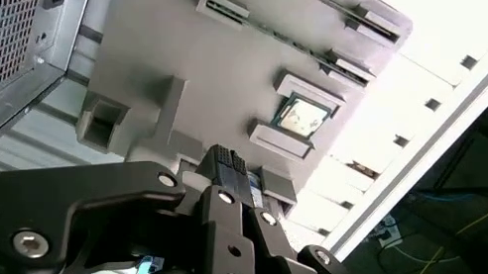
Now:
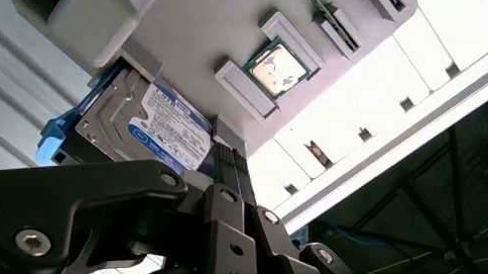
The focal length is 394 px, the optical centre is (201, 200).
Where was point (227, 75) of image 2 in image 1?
[260, 135]
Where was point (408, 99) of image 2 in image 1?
[432, 100]
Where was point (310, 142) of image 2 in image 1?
[353, 161]
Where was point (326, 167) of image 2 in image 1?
[374, 178]
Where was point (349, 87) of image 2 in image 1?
[372, 108]
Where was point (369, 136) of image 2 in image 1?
[406, 141]
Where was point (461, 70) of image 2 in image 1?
[478, 59]
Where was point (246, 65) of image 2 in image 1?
[273, 121]
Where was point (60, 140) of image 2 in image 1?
[150, 262]
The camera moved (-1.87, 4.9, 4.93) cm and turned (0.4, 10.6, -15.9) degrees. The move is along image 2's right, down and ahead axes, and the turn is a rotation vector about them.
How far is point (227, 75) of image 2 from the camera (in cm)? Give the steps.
Same point in image 1: (260, 135)
Lens distortion: small
Corrected for the turn = (260, 135) rotated by (-0.4, -10.6, 15.9) degrees = (202, 147)
Parallax in y = 147 - 75 = 72 px
Pixels from centre = 147 - 200 = -53 px
Depth = (focal length × move down - pixels from centre × move ahead) / parallax = (394 × 4.9 - (-53) × 4.93) / 72 = (1930.6 - (-261.29)) / 72 = 2191.89 / 72 = 30.4 cm
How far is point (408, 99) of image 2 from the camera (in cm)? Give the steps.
Same point in image 1: (432, 100)
Lens distortion: small
Corrected for the turn = (432, 100) rotated by (-0.4, -10.6, 15.9) degrees = (359, 163)
Parallax in y = 163 - 99 = 64 px
Pixels from centre = 163 - 200 = -37 px
Depth = (focal length × move down - pixels from centre × move ahead) / parallax = (394 × 4.9 - (-37) × 4.93) / 64 = (1930.6 - (-182.41)) / 64 = 2113.01 / 64 = 33.0 cm
